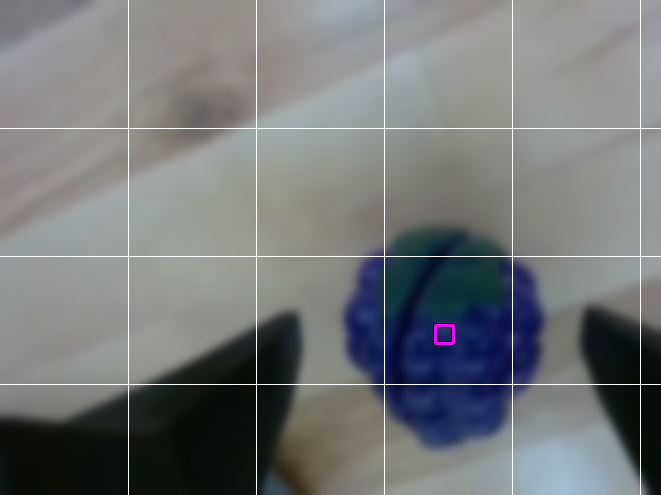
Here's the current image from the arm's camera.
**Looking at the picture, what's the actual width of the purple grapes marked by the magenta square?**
5.1 cm.

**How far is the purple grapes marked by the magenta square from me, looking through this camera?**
9.6 cm.

